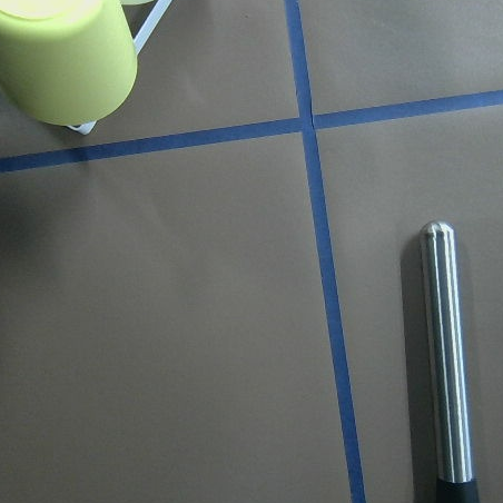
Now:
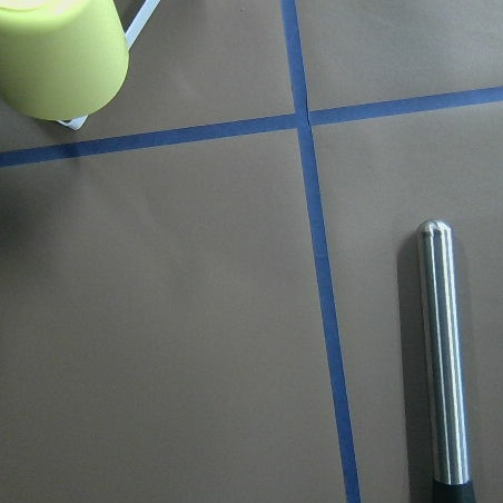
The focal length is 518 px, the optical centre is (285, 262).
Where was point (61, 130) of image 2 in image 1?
[71, 135]
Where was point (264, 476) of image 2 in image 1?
[270, 475]
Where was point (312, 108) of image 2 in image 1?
[316, 112]
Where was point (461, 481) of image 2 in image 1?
[464, 479]
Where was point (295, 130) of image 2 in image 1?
[300, 134]
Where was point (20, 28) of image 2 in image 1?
[34, 36]
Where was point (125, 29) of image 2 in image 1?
[133, 35]
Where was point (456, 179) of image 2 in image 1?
[459, 181]
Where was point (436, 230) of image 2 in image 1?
[439, 232]
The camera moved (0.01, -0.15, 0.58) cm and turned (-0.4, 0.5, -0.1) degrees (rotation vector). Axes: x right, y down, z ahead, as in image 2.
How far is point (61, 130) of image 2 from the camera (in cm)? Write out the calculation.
In image 1: (71, 135)
Lens distortion: small
Corrected for the turn = (71, 135) rotated by (0.4, -0.5, 0.1) degrees = (66, 130)
Parallax in x = 66 - 61 = 5 px, too small to triangulate
Estimated depth ~ 34.8 cm
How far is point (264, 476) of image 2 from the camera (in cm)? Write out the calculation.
In image 1: (270, 475)
Lens distortion: small
Corrected for the turn = (270, 475) rotated by (0.4, -0.5, 0.1) degrees = (265, 471)
Parallax in y = 471 - 476 = -5 px, too small to triangulate
Estimated depth ~ 35.7 cm
